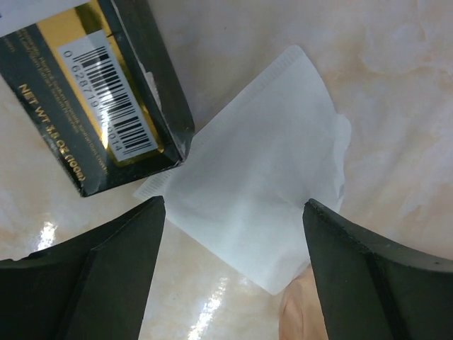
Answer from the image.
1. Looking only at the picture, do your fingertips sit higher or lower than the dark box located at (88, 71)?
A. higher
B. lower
B.
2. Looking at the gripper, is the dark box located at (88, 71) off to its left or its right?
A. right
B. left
B.
